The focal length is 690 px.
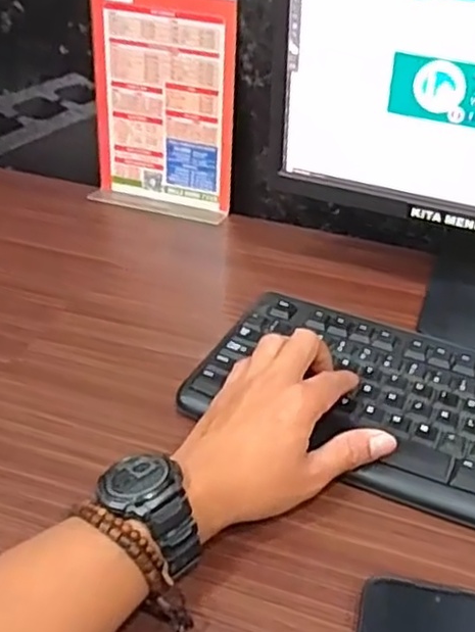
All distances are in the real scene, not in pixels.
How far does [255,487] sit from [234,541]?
0.043m

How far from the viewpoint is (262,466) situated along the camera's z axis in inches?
15.62

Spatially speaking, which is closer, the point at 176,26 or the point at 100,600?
the point at 100,600

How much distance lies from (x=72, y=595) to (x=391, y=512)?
0.649 feet

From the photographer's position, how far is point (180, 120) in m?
0.712

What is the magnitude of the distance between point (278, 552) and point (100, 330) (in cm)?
27.6

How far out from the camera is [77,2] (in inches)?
27.69

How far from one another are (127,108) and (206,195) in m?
0.119

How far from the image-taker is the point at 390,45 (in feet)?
1.677

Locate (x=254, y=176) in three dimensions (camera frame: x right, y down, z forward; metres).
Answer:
(0.021, -0.148, 0.734)

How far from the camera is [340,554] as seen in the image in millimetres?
403

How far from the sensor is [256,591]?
389 mm

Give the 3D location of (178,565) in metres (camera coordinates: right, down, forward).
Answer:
(-0.030, 0.133, 0.376)

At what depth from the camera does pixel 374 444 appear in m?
0.430

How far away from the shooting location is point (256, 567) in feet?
1.315

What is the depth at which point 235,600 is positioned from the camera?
1.266 feet

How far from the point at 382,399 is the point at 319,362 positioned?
0.055 metres

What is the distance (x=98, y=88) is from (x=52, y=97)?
0.080 m

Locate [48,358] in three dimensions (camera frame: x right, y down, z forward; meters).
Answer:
(-0.145, 0.034, 0.562)
